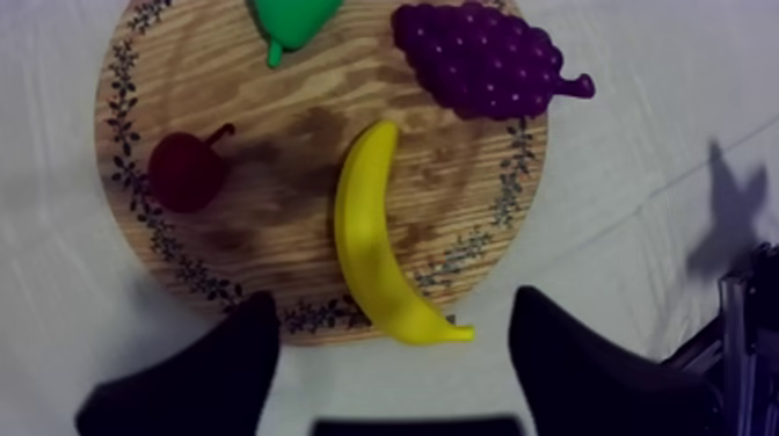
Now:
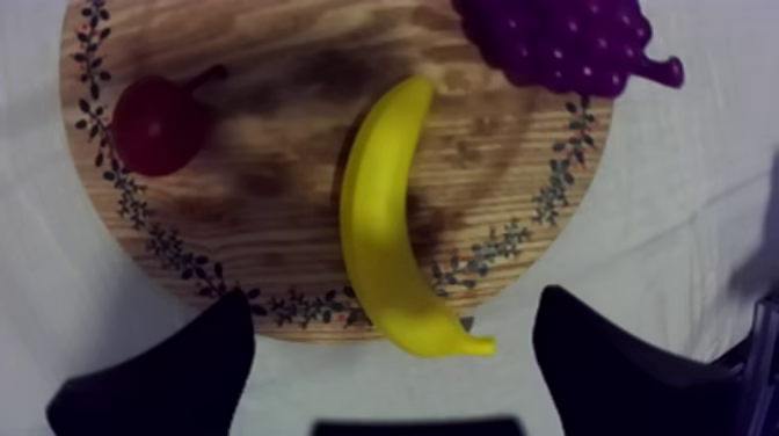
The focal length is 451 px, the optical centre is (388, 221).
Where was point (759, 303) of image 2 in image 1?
[722, 280]
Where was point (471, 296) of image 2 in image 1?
[449, 293]
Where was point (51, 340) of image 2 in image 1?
[88, 369]
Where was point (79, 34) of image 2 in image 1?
[110, 103]
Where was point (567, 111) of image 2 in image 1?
[508, 134]
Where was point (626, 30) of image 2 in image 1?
[541, 60]
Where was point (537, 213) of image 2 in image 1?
[495, 219]
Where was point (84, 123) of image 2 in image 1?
[118, 175]
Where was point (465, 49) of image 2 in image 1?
[421, 95]
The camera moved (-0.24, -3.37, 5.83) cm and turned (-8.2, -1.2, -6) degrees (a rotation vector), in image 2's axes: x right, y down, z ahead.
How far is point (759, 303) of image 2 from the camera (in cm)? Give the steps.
Match in image 1: (722, 280)
Lens distortion: too large to triangulate
Depth by eye: about 32.0 cm
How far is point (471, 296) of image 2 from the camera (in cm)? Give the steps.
Match in image 1: (449, 293)
Lens distortion: small
Corrected for the turn = (449, 293) rotated by (8.2, 1.2, 6) degrees = (453, 234)
Disparity in y = 234 - 296 = -62 px
Pixels from centre = 234 - 221 = 13 px
Depth = (focal length * move down - pixels from centre * move ahead) / disparity = (451 * (-3.37) - 13 * 5.83) / (-62) = (-1519.87 - 75.79) / (-62) = -1595.66 / (-62) = 25.7 cm
